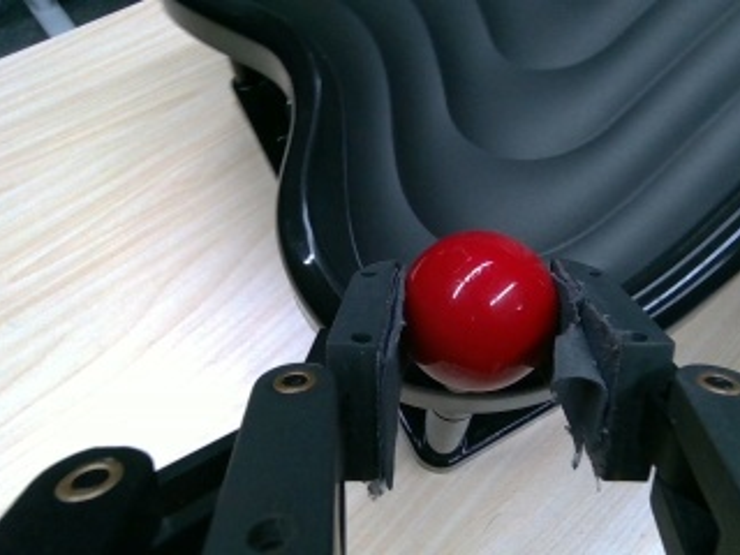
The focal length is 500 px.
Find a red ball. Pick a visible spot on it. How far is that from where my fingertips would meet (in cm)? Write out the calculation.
Where the fingertips would meet: pixel (477, 306), depth ≈ 11.2 cm
Red ball: pixel (479, 306), depth ≈ 9.1 cm
Forward = object depth - fingertip depth = 9.1 - 11.2 = -2.1 cm
Right of the fingertips ≈ -0.2 cm
Down from the fingertips ≈ -0.1 cm
Total distance = √(forward² + right² + down²) = √((-2.1)² + (-0.2)² + (-0.1)²) = 2.1 cm
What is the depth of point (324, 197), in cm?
12.8
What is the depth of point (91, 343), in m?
0.238
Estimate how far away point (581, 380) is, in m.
0.079
